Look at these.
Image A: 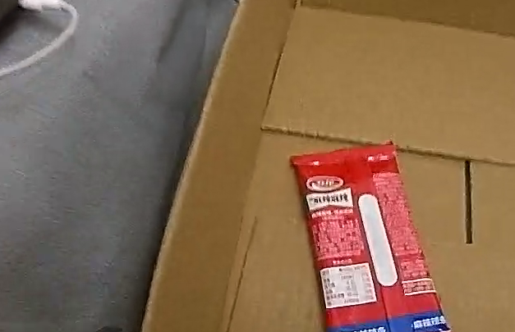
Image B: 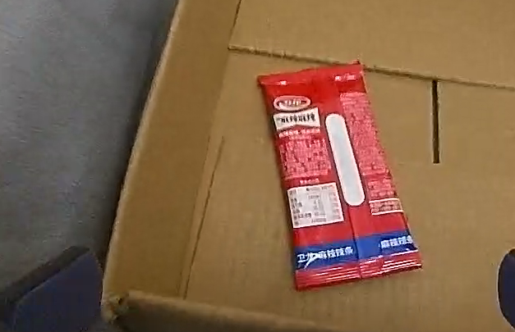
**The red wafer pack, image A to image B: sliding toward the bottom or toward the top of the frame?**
Toward the top.

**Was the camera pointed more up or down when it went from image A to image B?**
Down.

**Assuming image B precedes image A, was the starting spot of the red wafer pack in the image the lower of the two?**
No.

